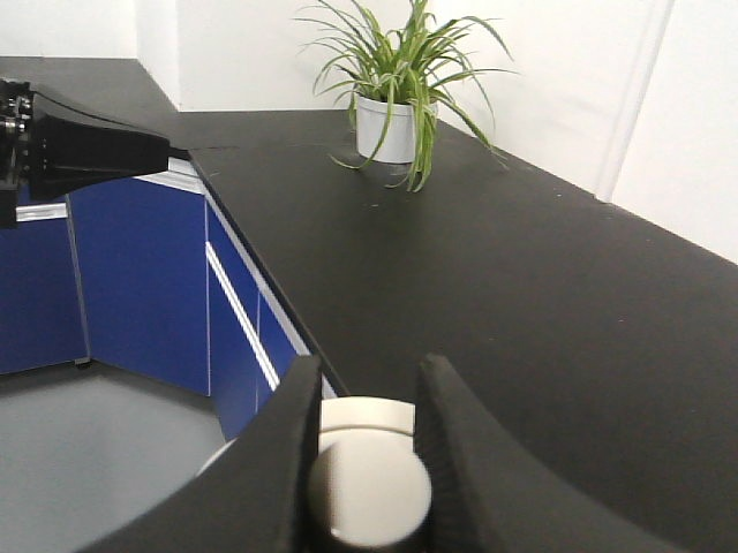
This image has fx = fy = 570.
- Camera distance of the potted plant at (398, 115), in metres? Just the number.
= 1.152
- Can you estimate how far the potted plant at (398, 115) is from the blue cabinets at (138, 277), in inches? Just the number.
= 29.5
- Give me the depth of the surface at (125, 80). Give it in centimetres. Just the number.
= 164.2
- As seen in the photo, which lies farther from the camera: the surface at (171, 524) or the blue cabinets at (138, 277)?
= blue cabinets at (138, 277)
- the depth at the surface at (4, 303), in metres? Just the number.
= 1.425
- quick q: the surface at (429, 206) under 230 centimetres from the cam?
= yes
